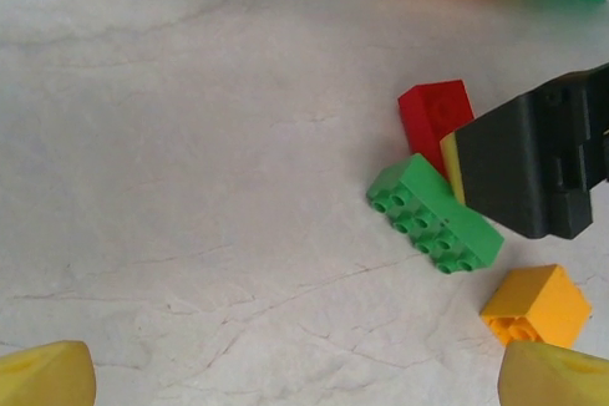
Would the left arm have the shorter reach to the yellow-orange brick seen at column 537, row 304, if arms stood at the photo's left and right edges?
No

Does moving the green lego seen at column 409, row 192 a short way to the left in the image take it farther from the yellow-orange brick seen at column 537, row 304?
Yes

